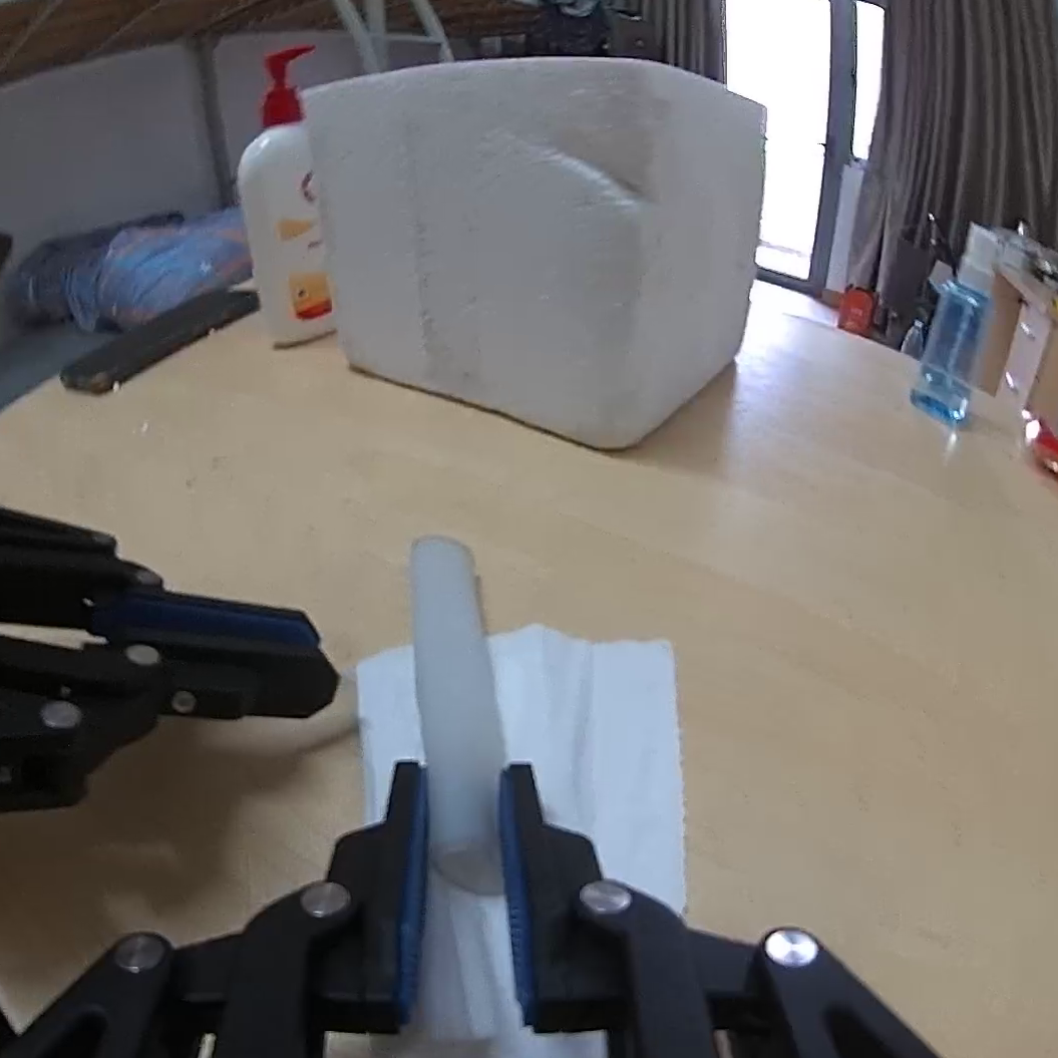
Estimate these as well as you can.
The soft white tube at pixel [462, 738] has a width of 1.8 cm.
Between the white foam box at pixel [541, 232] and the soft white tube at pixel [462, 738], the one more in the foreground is the soft white tube.
